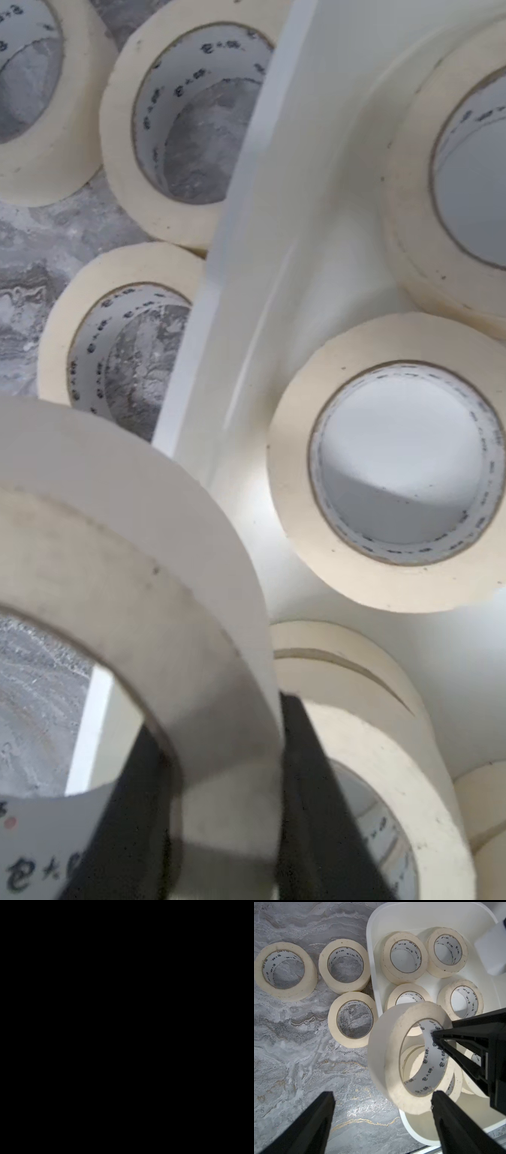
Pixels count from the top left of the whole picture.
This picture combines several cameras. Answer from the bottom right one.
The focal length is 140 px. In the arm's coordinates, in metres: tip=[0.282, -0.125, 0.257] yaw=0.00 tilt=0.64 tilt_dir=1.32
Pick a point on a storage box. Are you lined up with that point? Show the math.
Storage box: pixel (425, 915)
Spot straight below the gripper: (364, 1059)
Error right in the picture ≈ 0.138 m
Error up in the picture ≈ 0.322 m
Picture right, in the arm's axes = (cos(yaw), sin(yaw)) = (cos(0.00), sin(0.00)) = (1.000, 0.000)
Picture up, in the arm's axes = (-sin(yaw), cos(yaw)) = (0.000, 1.000)
Move = error right · picture right + error up · picture up = 0.138 · (1.000, 0.000) + 0.322 · (0.000, 1.000) = (0.138, 0.322) m
Goal = tip + move = (0.282, -0.125) + (0.138, 0.322) = (0.420, 0.197) m
Length of the move = √(0.138² + 0.322²) = 0.350 m
Lined up (within 0.02 m)? 0.350 ≥ 0.02, so no
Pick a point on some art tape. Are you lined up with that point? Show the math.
Art tape: pixel (386, 961)
Spot straight below the gripper: (364, 1059)
Error right in the picture ≈ 0.046 m
Error up in the picture ≈ 0.212 m
Picture right, in the arm's axes = (cos(yaw), sin(yaw)) = (cos(0.00), sin(0.00)) = (1.000, 0.000)
Picture up, in the arm's axes = (-sin(yaw), cos(yaw)) = (0.000, 1.000)
Move = error right · picture right + error up · picture up = 0.046 · (1.000, 0.000) + 0.212 · (0.000, 1.000) = (0.046, 0.212) m
Goal = tip + move = (0.282, -0.125) + (0.046, 0.212) = (0.328, 0.087) m
Length of the move = √(0.046² + 0.212²) = 0.217 m
Lined up (within 0.02 m)? 0.217 ≥ 0.02, so no
